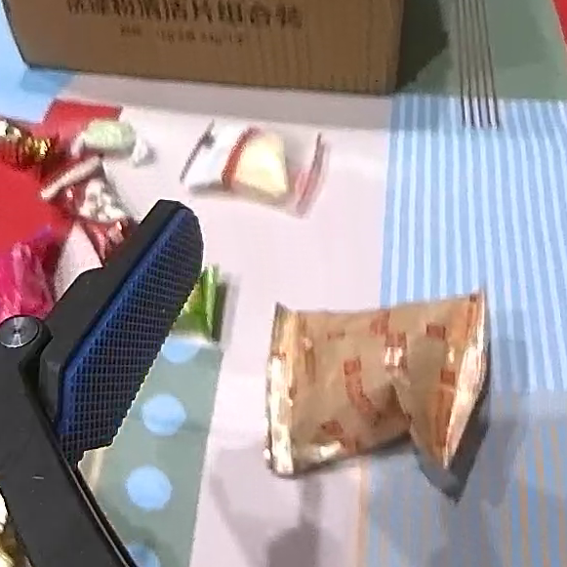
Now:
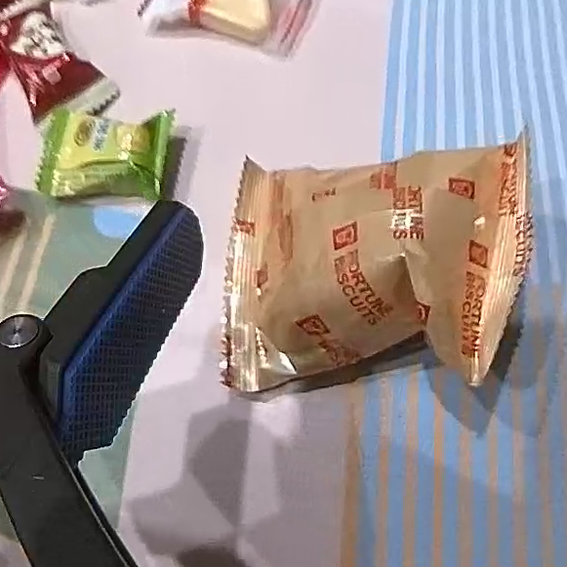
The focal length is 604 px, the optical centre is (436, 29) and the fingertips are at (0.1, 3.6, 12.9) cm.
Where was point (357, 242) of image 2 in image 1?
[361, 371]
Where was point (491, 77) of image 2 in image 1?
[468, 230]
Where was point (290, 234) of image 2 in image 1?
[312, 362]
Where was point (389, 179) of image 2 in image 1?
[384, 325]
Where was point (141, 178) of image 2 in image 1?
[197, 320]
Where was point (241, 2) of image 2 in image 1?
[264, 172]
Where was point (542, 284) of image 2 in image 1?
[504, 392]
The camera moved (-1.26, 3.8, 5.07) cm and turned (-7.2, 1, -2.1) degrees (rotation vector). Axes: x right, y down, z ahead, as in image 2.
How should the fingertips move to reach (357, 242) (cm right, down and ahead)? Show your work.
In image 1: (361, 371)
Lens distortion: too large to triangulate
Depth ~ 12.7 cm
Right of the camera ~ -1.7 cm
Down from the camera ~ 4.7 cm
From the fingertips = (right, down, depth) - fingertips = (-1.7, 4.7, 12.7) - (0.1, 3.6, 12.9) = (-1.8, 1.1, -0.2) cm
Would the fingertips close on that exact spot? yes
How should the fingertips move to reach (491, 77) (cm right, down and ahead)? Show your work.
In image 1: (468, 230)
Lens distortion: too large to triangulate
Depth ~ 21.6 cm
Right of the camera = (x - centre x) * depth / focal length = (491 - 436) * 21.6 / 604 = 2.0 cm
Down from the camera = (y - centre y) * depth / focal length = (77 - 29) * 21.6 / 604 = 1.7 cm
From the fingertips = (right, down, depth) - fingertips = (2.0, 1.7, 21.6) - (0.1, 3.6, 12.9) = (1.9, -1.9, 8.7) cm
Would the fingertips close on that exact spot? no
